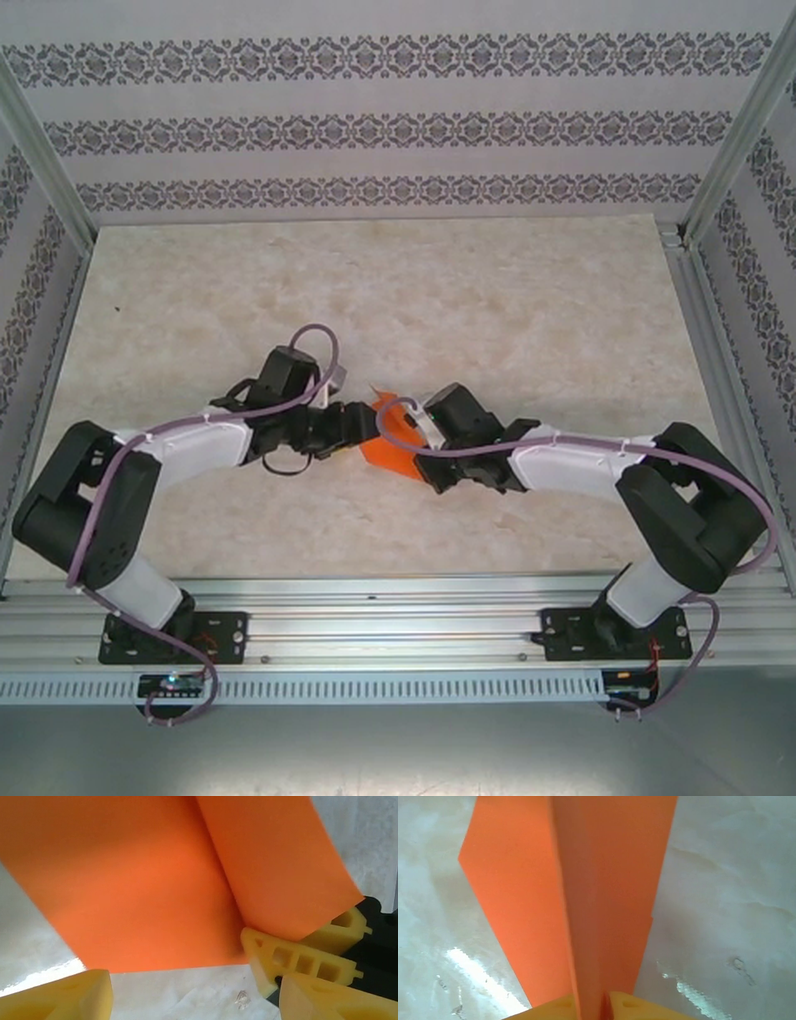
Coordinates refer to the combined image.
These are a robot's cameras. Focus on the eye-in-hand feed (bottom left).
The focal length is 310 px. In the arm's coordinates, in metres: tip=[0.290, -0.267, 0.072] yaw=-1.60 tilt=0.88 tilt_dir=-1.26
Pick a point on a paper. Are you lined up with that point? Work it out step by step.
Paper: at (120, 854)
Going straight down, the gripper lands at: (95, 936)
Error right in the image ~ 0.014 m
Error up in the image ~ 0.033 m
Image right, in the arm's axes = (cos(yaw), sin(yaw)) = (cos(-1.60), sin(-1.60)) = (-0.029, -1.000)
Image up, in the arm's axes = (-sin(yaw), cos(yaw)) = (1.000, -0.029)
Move = error right * image right + error up * image up = 0.014 * (-0.029, -1.000) + 0.033 * (1.000, -0.029) = (0.033, -0.015) m
Goal = tip + move = (0.290, -0.267) + (0.033, -0.015) = (0.323, -0.282) m
Length of the move = sqrt(0.033**2 + (-0.015)**2) = 0.036 m
Lined up (within 0.02 m)? 0.036 >= 0.02, so no
